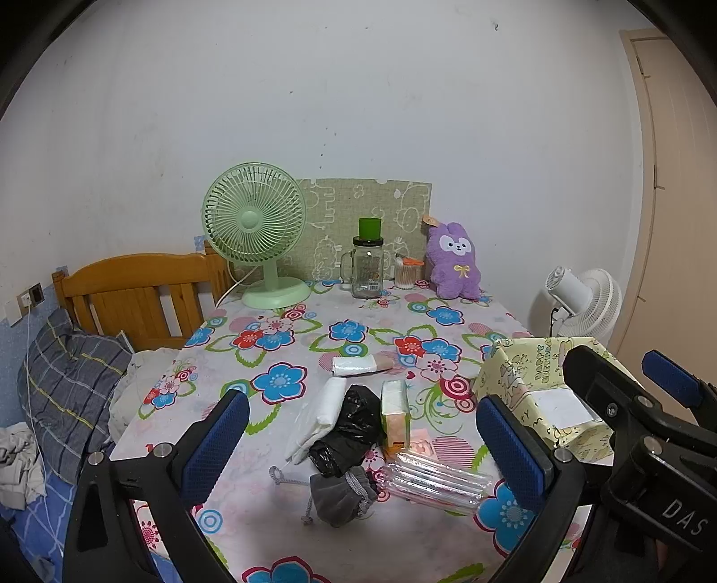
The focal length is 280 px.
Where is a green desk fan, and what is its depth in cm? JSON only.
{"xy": [255, 232], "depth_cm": 49.5}
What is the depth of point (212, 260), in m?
0.686
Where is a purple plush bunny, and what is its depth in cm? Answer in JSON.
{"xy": [452, 260], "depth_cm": 66.5}
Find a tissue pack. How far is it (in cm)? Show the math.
Position in the image: (395, 412)
Endpoints: (381, 420), (410, 419)
Size in the image = sqrt((410 - 381)**2 + (420 - 419)**2) = 29 px
Actual size ~ 2.6 cm
Depth = focal length * actual size / size in the image = 280 * 2.6 / 29 = 25.1 cm
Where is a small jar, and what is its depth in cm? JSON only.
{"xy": [405, 273], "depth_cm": 71.6}
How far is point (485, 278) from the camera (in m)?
0.826
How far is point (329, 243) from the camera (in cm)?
74.8
